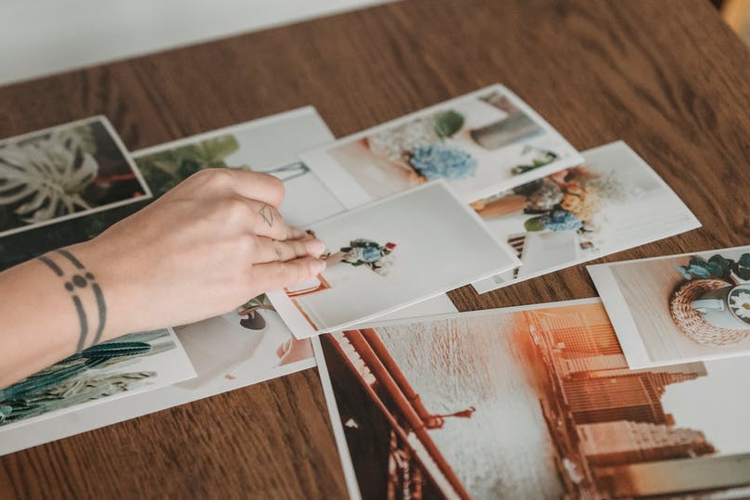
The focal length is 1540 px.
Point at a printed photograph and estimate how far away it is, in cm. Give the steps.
Location: (446, 149)
Edge pixels: (311, 167), (566, 140)
Size in the image = √((566 − 311)² + (167 − 140)²) = 256 px
Physical size ≈ 15.8 cm
Depth = focal length × physical size / size in the image = 1540 × 15.8 / 256 = 95.0 cm
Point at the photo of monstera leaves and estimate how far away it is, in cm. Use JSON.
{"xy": [22, 182], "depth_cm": 93.7}
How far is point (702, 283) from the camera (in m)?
0.853
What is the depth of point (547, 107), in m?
0.970
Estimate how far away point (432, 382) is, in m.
0.810
